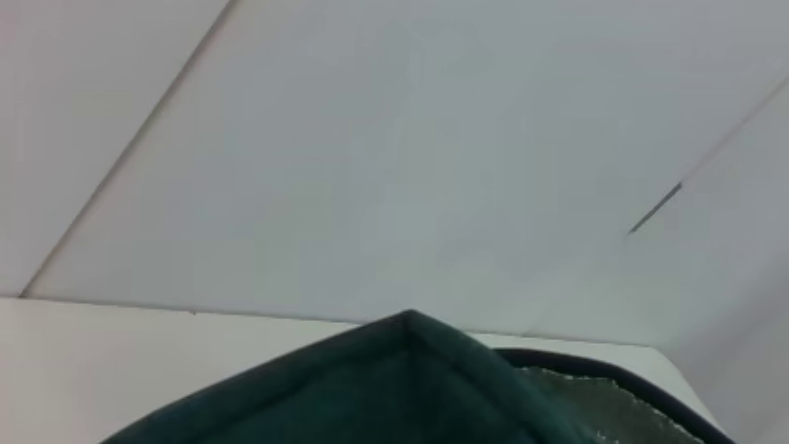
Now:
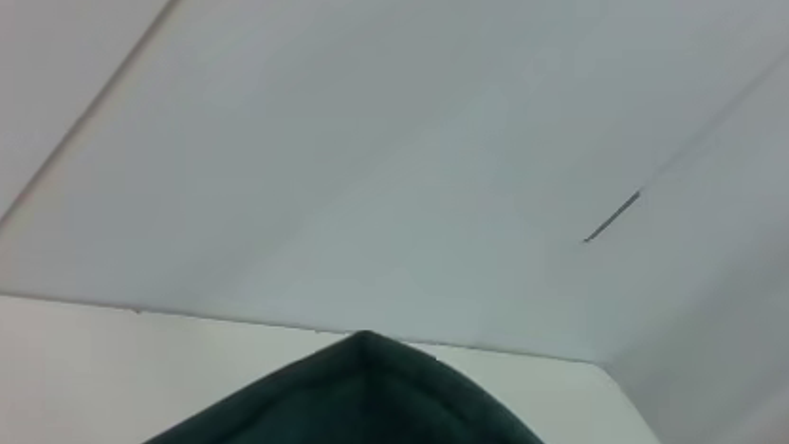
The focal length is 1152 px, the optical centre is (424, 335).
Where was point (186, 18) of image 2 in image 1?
[220, 51]
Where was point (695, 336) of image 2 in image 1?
[755, 318]
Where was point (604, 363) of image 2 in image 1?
[660, 346]
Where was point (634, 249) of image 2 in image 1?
[681, 237]
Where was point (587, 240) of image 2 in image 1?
[630, 230]
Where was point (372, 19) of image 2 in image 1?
[396, 41]
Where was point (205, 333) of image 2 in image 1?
[257, 330]
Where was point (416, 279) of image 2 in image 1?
[460, 274]
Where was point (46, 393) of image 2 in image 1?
[106, 391]
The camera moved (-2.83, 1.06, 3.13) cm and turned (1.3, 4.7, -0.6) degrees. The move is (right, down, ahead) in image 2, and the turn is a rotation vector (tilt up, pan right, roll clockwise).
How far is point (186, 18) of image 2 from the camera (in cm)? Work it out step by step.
Match in image 1: (220, 51)
Lens distortion: small
Without the rotation = (220, 51) rotated by (-1.3, -4.7, 0.6) degrees = (125, 71)
Disparity in x = 125 - 186 = -61 px
Pixels from centre = 125 - 424 = -299 px
Depth = (focal length * move right - pixels from centre * move ahead) / disparity = (1152 * (-2.83) - (-299) * 3.13) / (-61) = (-3260.16 - (-935.87)) / (-61) = -2324.29 / (-61) = 38.1 cm
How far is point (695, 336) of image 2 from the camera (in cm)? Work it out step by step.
Match in image 1: (755, 318)
Lens distortion: small
Without the rotation = (755, 318) rotated by (-1.3, -4.7, 0.6) degrees = (655, 347)
Disparity in x = 655 - 695 = -40 px
Pixels from centre = 655 - 424 = 231 px
Depth = (focal length * move right - pixels from centre * move ahead) / disparity = (1152 * (-2.83) - 231 * 3.13) / (-40) = (-3260.16 - 723.03) / (-40) = -3983.19 / (-40) = 99.6 cm
